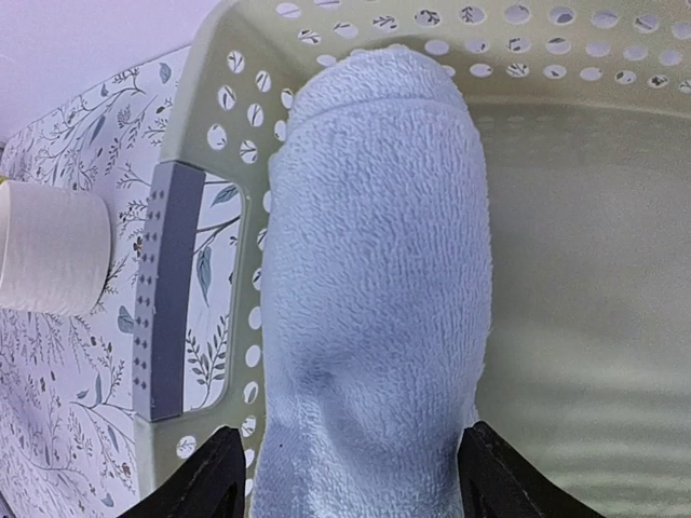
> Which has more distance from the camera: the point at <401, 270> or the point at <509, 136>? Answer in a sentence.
Between the point at <509, 136> and the point at <401, 270>, the greater distance from the camera belongs to the point at <509, 136>.
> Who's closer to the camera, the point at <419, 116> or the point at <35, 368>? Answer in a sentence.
Between the point at <419, 116> and the point at <35, 368>, the one closer to the camera is the point at <419, 116>.
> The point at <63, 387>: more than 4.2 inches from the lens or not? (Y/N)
Y
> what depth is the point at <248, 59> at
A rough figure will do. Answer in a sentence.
The camera sees the point at <248, 59> at a depth of 4 inches.
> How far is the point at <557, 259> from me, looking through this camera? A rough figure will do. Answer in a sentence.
From the look of it, the point at <557, 259> is 5 inches from the camera.
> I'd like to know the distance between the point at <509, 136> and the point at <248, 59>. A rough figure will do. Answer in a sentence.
A string stretched from the point at <509, 136> to the point at <248, 59> would measure 4 inches.
